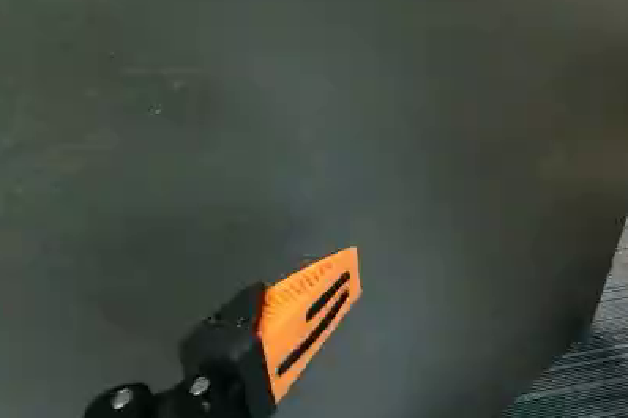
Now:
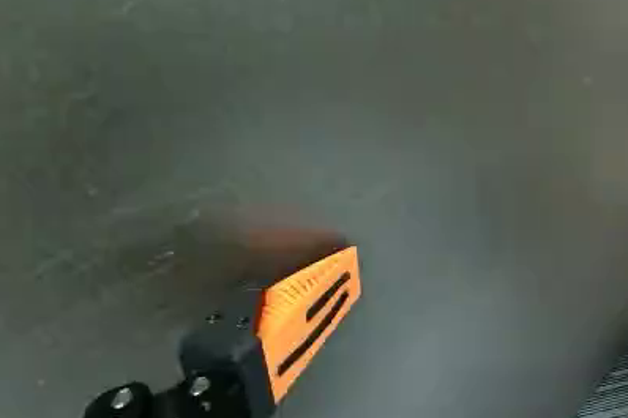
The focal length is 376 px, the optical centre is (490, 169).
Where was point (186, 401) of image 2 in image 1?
on the gripper
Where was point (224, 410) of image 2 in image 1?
on the gripper
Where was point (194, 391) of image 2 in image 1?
on the gripper
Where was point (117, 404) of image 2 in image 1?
on the gripper
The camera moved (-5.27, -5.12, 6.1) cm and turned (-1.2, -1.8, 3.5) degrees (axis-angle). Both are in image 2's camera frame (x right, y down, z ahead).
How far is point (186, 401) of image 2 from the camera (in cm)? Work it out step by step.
Same point in image 1: it moves with the camera, so can't triangulate
Depth ≈ 9.9 cm
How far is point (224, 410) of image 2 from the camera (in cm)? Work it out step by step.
Same point in image 1: it moves with the camera, so can't triangulate
Depth ≈ 9.8 cm
